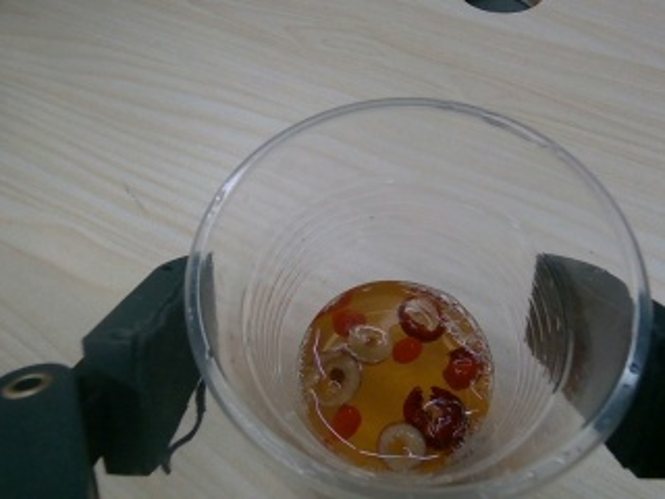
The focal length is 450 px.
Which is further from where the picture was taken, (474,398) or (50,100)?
(50,100)

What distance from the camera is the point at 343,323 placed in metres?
0.107

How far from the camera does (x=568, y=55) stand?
23.2 cm

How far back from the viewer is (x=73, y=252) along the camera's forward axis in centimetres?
19.1

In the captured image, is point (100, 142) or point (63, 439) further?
point (100, 142)

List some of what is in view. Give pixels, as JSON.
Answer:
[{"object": "clear cup", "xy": [416, 302]}]

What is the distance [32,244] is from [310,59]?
0.164m

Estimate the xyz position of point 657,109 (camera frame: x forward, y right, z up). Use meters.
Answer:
(0.209, 0.151, 0.065)

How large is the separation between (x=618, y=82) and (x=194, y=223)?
0.213m

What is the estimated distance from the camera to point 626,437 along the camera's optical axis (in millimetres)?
73

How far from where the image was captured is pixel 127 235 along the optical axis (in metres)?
0.194

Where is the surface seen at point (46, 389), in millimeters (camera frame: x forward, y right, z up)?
(60, -38, -19)

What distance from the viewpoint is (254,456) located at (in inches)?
5.72

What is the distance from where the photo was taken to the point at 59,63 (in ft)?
0.853

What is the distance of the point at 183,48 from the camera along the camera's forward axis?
0.846 feet

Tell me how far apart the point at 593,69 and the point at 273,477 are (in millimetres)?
236

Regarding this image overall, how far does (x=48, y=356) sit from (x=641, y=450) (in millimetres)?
183

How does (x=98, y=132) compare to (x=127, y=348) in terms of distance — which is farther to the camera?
(x=98, y=132)
